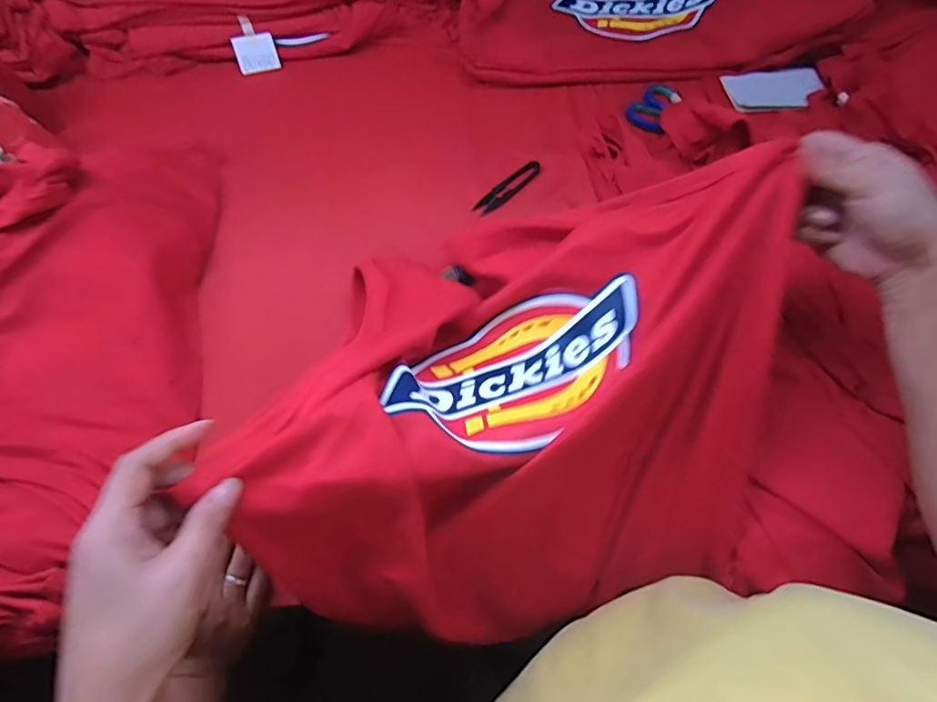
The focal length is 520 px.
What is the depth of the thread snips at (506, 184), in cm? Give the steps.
Edge pixels: (475, 211), (540, 163)
Actual size ≈ 9.5 cm
Size in the image = √((540 − 475)² + (211 − 163)²) = 81 px
Distance = focal length × actual size / size in the image = 520 × 9.5 / 81 = 61.0 cm
